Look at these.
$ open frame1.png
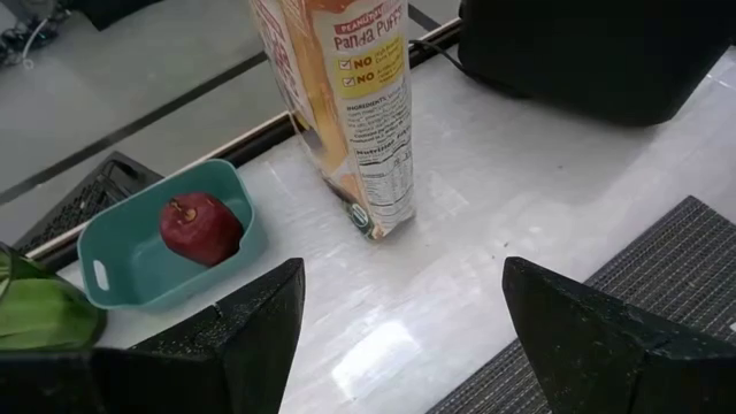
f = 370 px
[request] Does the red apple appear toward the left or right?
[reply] Left.
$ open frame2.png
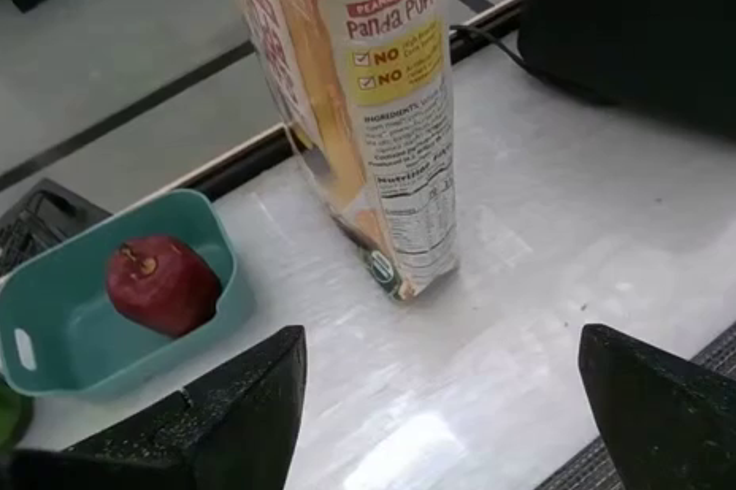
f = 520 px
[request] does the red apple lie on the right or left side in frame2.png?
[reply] Left.
